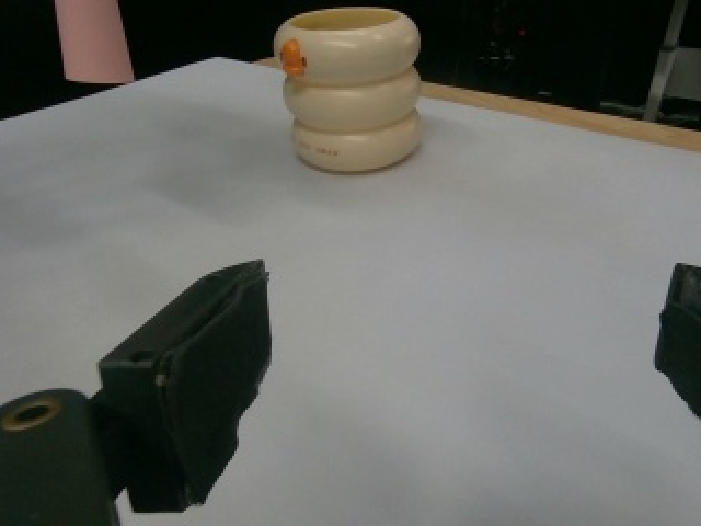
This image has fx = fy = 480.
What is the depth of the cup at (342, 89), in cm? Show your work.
True size ≈ 9.7 cm
Endpoints: (284, 91), (420, 88)
Apparent size = √((420 - 284)² + (91 - 88)²) = 136 px
Depth = focal length · true size / apparent size = 480 · 9.7 / 136 = 34.2 cm
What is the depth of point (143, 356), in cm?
6.3
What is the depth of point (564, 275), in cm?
25.8
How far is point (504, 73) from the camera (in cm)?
188.7
